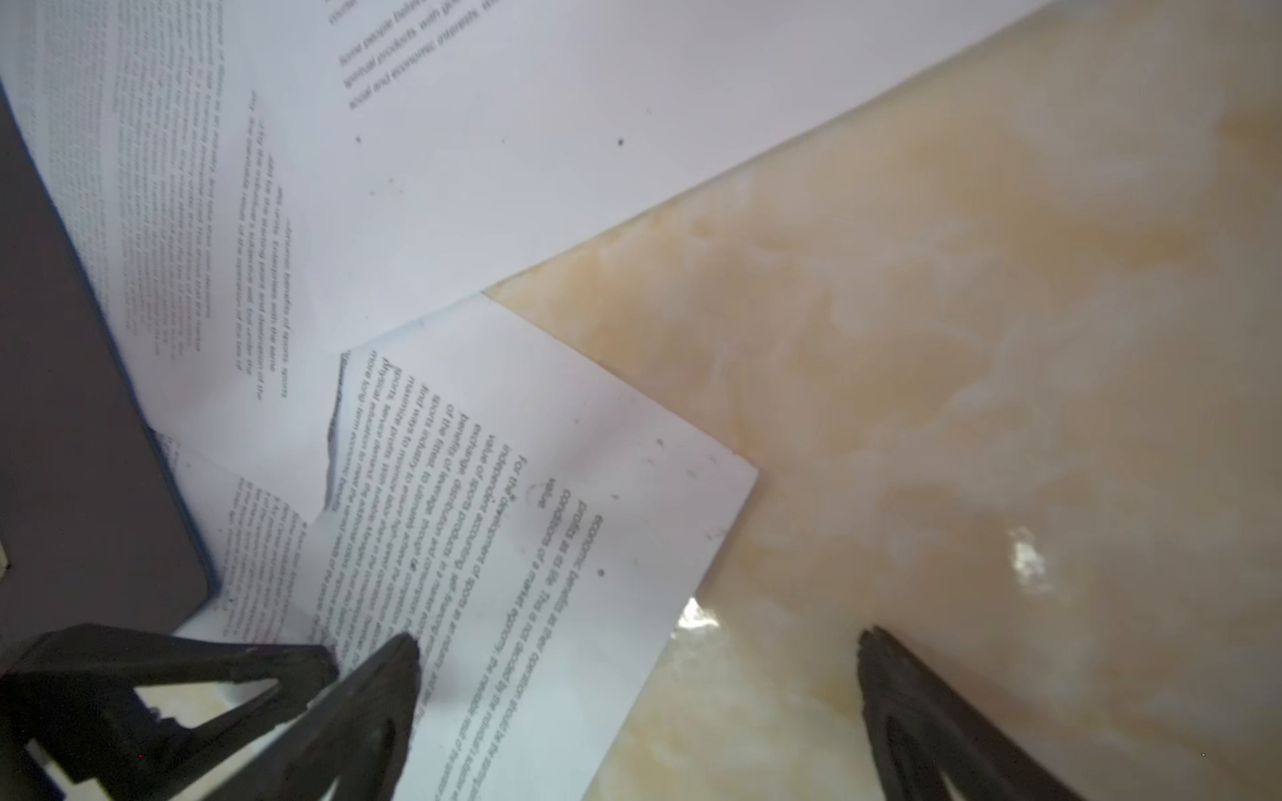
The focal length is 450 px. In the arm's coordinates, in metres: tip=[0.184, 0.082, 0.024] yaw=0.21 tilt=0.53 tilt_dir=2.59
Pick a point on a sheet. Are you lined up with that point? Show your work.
Sheet: pixel (523, 526)
Where the gripper would land: (663, 608)
Offset right in the image ≈ -0.041 m
Offset up in the image ≈ 0.014 m
Image right, in the arm's axes = (cos(yaw), sin(yaw)) = (cos(0.21), sin(0.21)) = (0.978, 0.208)
Image up, in the arm's axes = (-sin(yaw), cos(yaw)) = (-0.208, 0.978)
Move = offset right · image right + offset up · image up = -0.041 · (0.978, 0.208) + 0.014 · (-0.208, 0.978) = (-0.043, 0.005) m
Goal = tip + move = (0.184, 0.082) + (-0.043, 0.005) = (0.141, 0.087) m
Length of the move = √((-0.043)² + 0.005²) = 0.043 m
Lined up (within 0.02 m)? 0.043 ≥ 0.02, so no
